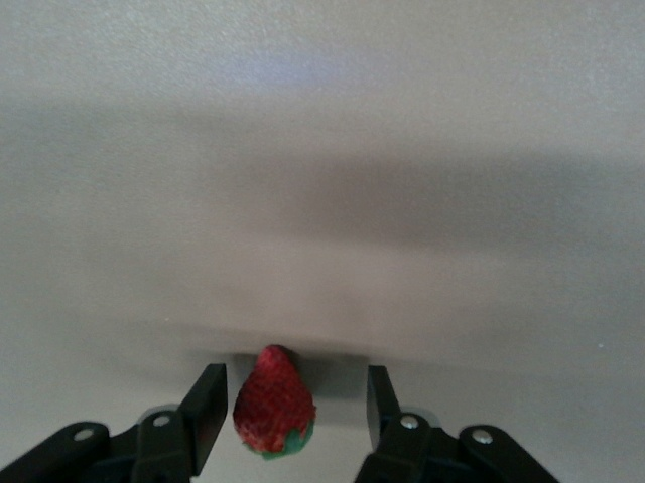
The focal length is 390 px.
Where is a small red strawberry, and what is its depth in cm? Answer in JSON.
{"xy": [274, 413], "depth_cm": 13.4}
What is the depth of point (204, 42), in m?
0.124
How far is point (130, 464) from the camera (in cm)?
10.2
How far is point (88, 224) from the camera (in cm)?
14.5
